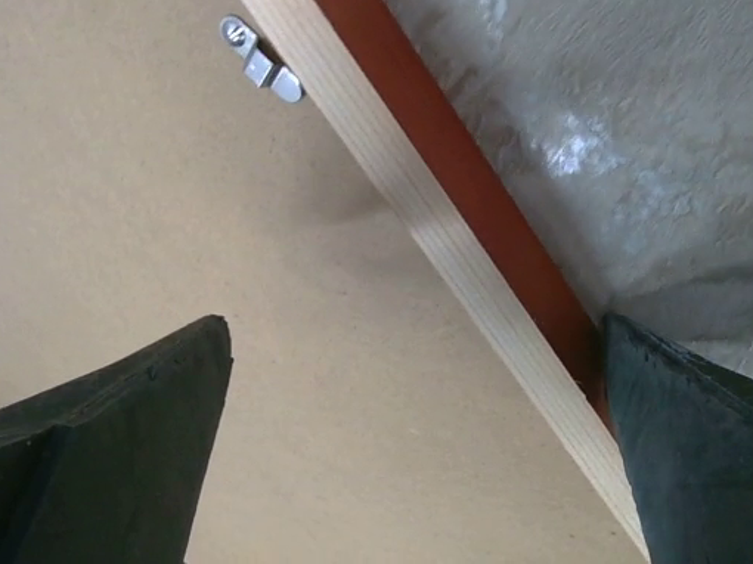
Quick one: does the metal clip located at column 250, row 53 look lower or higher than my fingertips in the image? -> higher
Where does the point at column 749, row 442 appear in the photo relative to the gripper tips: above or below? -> below
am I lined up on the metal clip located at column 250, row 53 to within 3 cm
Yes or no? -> no
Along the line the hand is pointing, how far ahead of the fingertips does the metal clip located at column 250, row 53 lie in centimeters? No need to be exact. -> 4 cm
